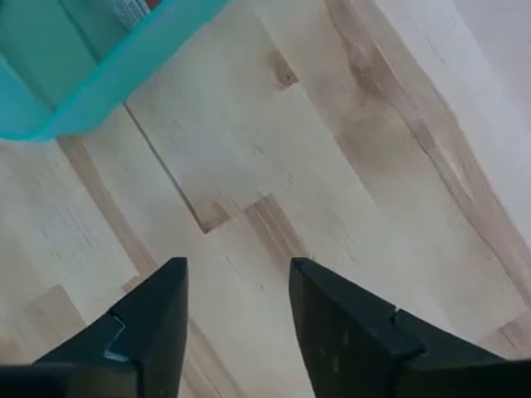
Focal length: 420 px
L/R of the teal tray at pixel (46, 64) w.r.t. gripper	left
fingers to the teal tray at pixel (46, 64) forward along the gripper's pointing direction	15 cm
